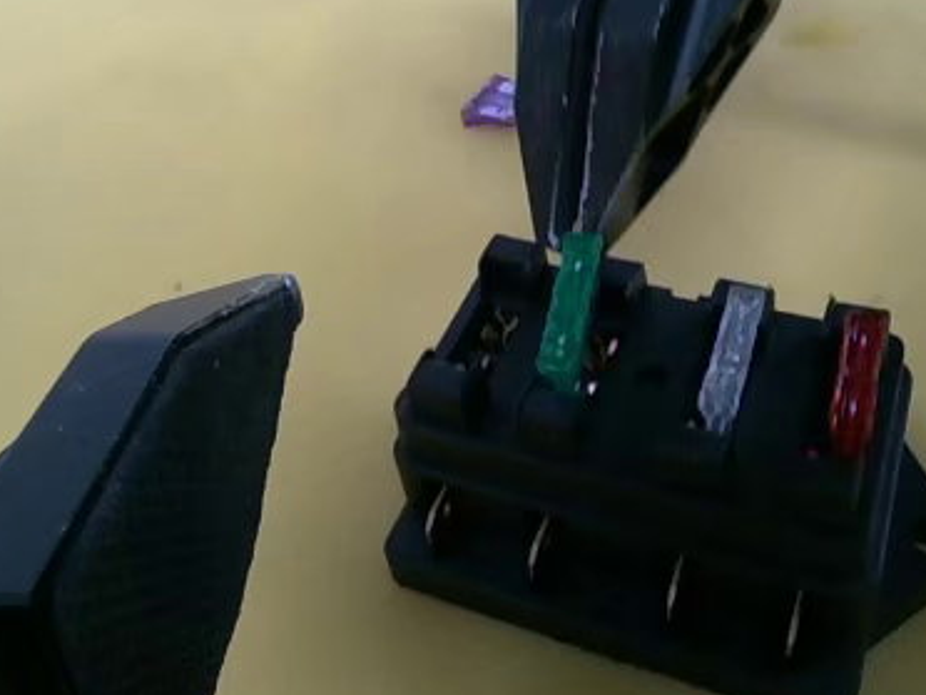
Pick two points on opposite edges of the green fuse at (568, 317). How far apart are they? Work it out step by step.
Actual size ≈ 2.0 cm
Endpoints: (556, 388), (583, 233)
Size in the image = sqrt((583 - 556)^2 + (388 - 233)^2) = 157 px
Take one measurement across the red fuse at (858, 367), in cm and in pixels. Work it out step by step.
Actual size ≈ 1.9 cm
Endpoints: (843, 457), (869, 310)
Size in the image = sqrt((869 - 843)^2 + (457 - 310)^2) = 149 px
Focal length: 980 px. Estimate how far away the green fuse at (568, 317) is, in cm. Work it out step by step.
Depth = focal length * actual size / size in the image = 980 * 2.0 / 157 = 12.5 cm
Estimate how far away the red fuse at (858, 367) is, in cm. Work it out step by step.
Depth = focal length * actual size / size in the image = 980 * 1.9 / 149 = 12.5 cm
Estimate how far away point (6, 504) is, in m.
0.06
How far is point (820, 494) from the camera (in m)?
0.11
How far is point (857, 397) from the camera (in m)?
0.12
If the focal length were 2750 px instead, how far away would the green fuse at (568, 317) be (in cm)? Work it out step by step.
Depth = focal length * actual size / size in the image = 2750 * 2.0 / 157 = 35.0 cm
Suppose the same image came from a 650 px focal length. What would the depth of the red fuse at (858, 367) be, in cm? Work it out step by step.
Depth = focal length * actual size / size in the image = 650 * 1.9 / 149 = 8.3 cm
